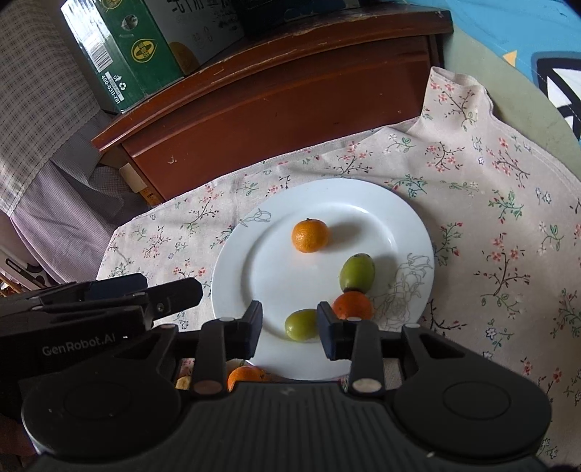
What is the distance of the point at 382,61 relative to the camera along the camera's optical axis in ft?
0.806

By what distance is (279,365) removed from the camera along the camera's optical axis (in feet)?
0.622

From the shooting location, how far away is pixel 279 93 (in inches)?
11.06

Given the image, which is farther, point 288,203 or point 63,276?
point 63,276

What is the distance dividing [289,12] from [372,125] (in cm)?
29.2

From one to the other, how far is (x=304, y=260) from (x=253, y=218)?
80 mm

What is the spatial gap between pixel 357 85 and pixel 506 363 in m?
0.316

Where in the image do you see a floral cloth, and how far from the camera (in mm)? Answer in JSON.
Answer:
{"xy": [490, 225], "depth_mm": 202}

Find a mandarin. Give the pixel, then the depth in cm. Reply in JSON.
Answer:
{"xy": [310, 236], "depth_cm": 23.3}

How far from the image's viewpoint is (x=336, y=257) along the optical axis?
239mm

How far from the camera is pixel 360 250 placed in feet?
0.771

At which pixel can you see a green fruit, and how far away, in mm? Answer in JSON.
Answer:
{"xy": [357, 272], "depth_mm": 197}

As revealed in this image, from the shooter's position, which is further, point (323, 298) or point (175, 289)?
point (323, 298)

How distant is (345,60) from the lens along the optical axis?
24.8 centimetres

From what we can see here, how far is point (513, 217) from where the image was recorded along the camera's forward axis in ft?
0.632

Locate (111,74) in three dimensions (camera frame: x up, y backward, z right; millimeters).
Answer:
(207, -228, -214)

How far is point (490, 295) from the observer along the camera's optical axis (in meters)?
0.166

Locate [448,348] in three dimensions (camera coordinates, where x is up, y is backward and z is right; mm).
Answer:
(-32, -68, 50)

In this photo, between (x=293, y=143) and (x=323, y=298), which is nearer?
(x=323, y=298)

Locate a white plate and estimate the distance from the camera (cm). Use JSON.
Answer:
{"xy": [251, 254], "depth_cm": 27.2}

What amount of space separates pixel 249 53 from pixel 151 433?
0.303m
